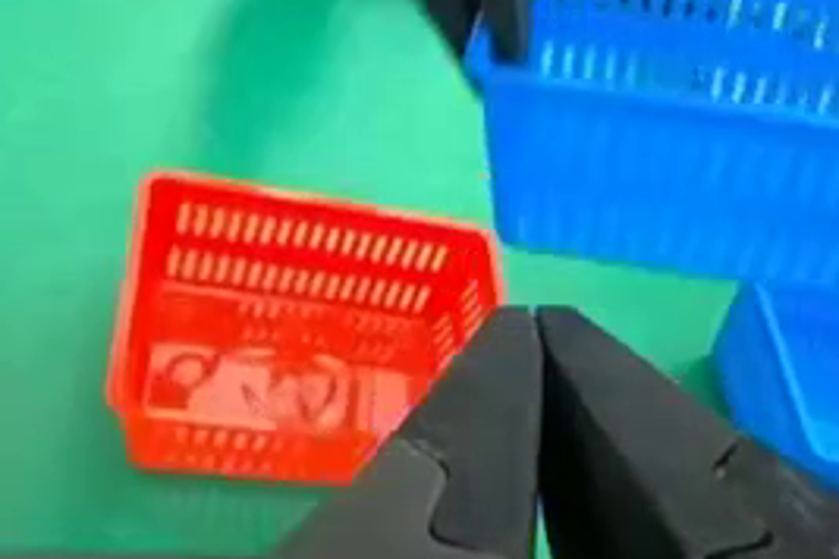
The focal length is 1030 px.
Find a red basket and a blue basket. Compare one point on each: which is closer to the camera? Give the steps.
Red basket: pixel (306, 303), depth ≈ 44.6 cm
Blue basket: pixel (780, 120), depth ≈ 22.5 cm
Depths: 22.5 < 44.6
Closer: blue basket
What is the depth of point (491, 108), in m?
0.239
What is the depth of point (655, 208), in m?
0.247
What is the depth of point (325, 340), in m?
0.441
